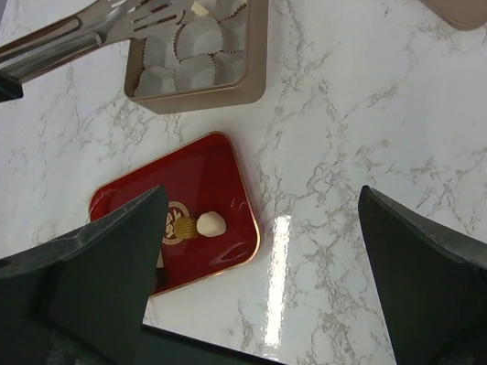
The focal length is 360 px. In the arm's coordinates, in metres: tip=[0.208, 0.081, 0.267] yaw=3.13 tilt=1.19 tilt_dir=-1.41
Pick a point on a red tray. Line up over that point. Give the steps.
Red tray: pixel (199, 175)
Going straight down, the gripper lands at: (359, 229)
Offset right in the image: about -0.198 m
Offset up in the image: about 0.074 m
Image right, in the arm's axes = (cos(yaw), sin(yaw)) = (cos(3.13), sin(3.13)) = (-1.000, 0.012)
Image up, in the arm's axes = (-sin(yaw), cos(yaw)) = (-0.012, -1.000)
Move = offset right * image right + offset up * image up = -0.198 * (-1.000, 0.012) + 0.074 * (-0.012, -1.000) = (0.197, -0.076) m
New position = tip + move = (0.208, 0.081) + (0.197, -0.076) = (0.405, 0.005) m
Distance to move = sqrt(0.197^2 + (-0.076)^2) = 0.211 m
Lined up before the move (within 0.02 m)? 0.211 >= 0.02, so no
